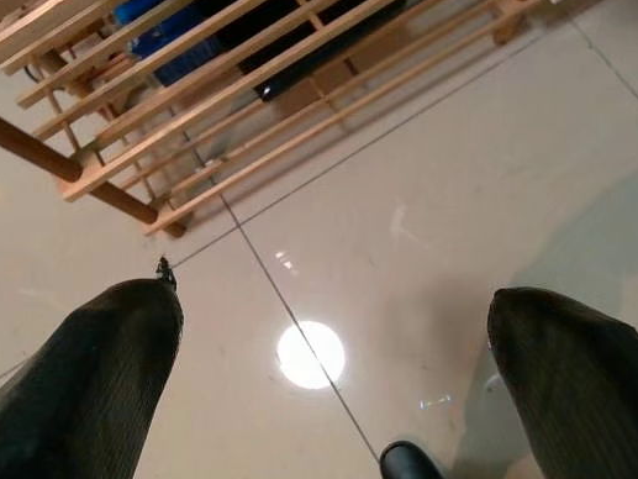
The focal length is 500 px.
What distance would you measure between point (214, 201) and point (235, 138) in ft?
0.334

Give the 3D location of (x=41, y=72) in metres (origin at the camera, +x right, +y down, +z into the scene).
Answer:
(-0.256, -0.155, 0.455)

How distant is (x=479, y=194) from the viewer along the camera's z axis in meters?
0.723

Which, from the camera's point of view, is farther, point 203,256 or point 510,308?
point 203,256

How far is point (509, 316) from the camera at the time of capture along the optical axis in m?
0.094

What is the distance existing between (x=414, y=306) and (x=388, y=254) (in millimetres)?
82

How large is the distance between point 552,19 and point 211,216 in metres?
0.579

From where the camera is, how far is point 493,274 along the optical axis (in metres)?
0.702

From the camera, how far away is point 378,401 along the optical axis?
0.692 meters

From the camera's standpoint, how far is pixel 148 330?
0.265ft

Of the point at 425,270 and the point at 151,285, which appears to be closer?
the point at 151,285

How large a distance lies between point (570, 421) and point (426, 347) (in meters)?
0.645

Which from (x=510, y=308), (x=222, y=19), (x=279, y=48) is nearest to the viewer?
(x=510, y=308)

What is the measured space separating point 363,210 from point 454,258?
0.146 meters

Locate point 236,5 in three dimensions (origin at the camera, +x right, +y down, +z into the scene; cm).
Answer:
(-7.1, -19.9, 42.9)

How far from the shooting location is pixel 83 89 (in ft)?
1.811

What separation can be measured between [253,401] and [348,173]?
36.1 centimetres

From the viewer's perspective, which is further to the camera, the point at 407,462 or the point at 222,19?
the point at 407,462

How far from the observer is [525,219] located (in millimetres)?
710

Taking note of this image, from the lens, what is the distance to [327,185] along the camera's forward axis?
0.756 metres

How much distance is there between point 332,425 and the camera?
0.680 m

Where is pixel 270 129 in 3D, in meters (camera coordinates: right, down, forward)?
(-0.072, -0.164, 0.751)

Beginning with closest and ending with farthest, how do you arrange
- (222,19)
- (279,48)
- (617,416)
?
(617,416) → (222,19) → (279,48)
